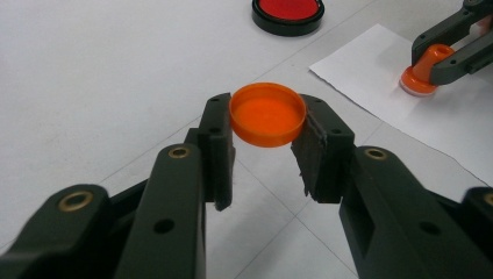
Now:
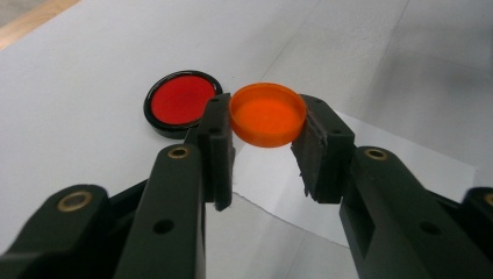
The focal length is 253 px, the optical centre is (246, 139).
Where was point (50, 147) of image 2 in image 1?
[164, 14]
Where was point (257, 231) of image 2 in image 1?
[339, 111]
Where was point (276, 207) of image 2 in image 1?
[358, 99]
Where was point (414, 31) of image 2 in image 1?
out of view
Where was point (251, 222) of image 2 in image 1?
[334, 104]
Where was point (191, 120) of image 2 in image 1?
[294, 19]
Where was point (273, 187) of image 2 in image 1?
[358, 86]
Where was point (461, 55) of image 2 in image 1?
out of view
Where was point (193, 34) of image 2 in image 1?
out of view
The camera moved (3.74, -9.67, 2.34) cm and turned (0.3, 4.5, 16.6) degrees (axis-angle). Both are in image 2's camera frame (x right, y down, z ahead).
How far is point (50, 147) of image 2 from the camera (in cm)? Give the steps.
Same point in image 1: (164, 14)
Lens distortion: small
Without the rotation = (164, 14) rotated by (-0.3, -4.5, -16.6) degrees = (108, 44)
Disparity in y = 44 − 147 = -103 px
Pixels from centre = 44 − 139 = -95 px
Depth = (focal length × move down − pixels from centre × move ahead) ÷ disparity = (253 × (-9.67) − (-95) × 2.34) ÷ (-103) = (-2446.51 − (-222.3)) ÷ (-103) = -2224.21 ÷ (-103) = 21.6 cm
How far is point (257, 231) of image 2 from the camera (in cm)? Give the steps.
Same point in image 1: (339, 111)
Lens distortion: small
Without the rotation = (339, 111) rotated by (-0.3, -4.5, -16.6) degrees = (306, 91)
Disparity in y = 91 − 231 = -140 px
Pixels from centre = 91 − 139 = -48 px
Depth = (focal length × move down − pixels from centre × move ahead) ÷ disparity = (253 × (-9.67) − (-48) × 2.34) ÷ (-140) = (-2446.51 − (-112.32)) ÷ (-140) = -2334.19 ÷ (-140) = 16.7 cm
